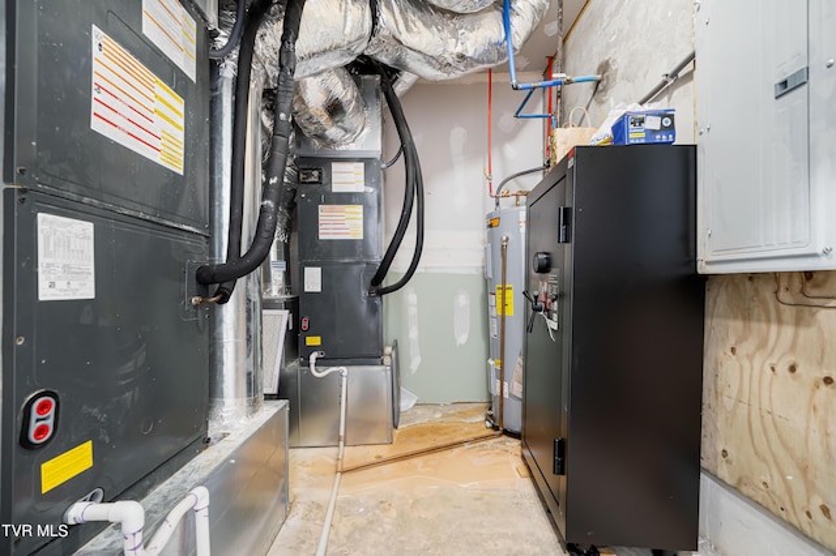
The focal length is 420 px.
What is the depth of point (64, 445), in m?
0.978
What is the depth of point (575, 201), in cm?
151.0
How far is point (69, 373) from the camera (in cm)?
98.5
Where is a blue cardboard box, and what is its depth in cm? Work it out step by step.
Location: (644, 127)
Edges: (613, 132), (673, 123)
Apparent size = sqrt((673 - 613)^2 + (132 - 123)^2) = 61 px
Real size ≈ 22.0 cm
Distance = focal length * real size / apparent size = 420 * 22.0 / 61 = 151.5 cm
